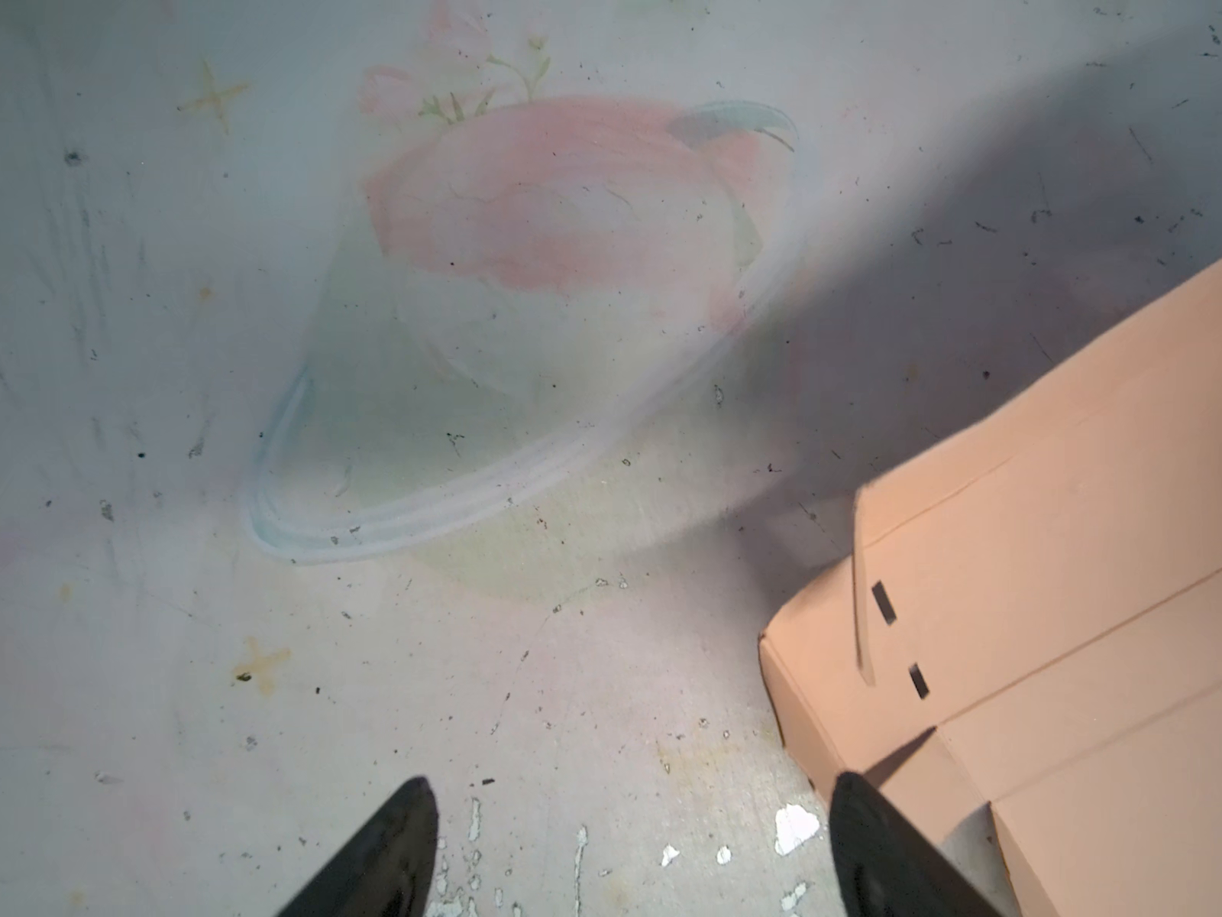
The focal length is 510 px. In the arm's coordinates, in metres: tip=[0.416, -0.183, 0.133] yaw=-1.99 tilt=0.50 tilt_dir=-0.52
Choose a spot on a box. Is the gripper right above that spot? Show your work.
Box: pixel (1058, 654)
Where the gripper would land: (607, 639)
Offset right in the picture: about 0.191 m
Offset up in the picture: about -0.007 m
Picture right, in the arm's axes = (cos(yaw), sin(yaw)) = (cos(-1.99), sin(-1.99)) = (-0.407, -0.913)
Picture up, in the arm's axes = (-sin(yaw), cos(yaw)) = (0.913, -0.407)
Move = offset right * picture right + offset up * picture up = 0.191 * (-0.407, -0.913) + (-0.007) * (0.913, -0.407) = (-0.084, -0.172) m
Goal = tip + move = (0.416, -0.183) + (-0.084, -0.172) = (0.332, -0.355) m
Length of the move = sqrt((-0.084)^2 + (-0.172)^2) = 0.191 m
Lined up (within 0.02 m)? 0.191 >= 0.02, so no
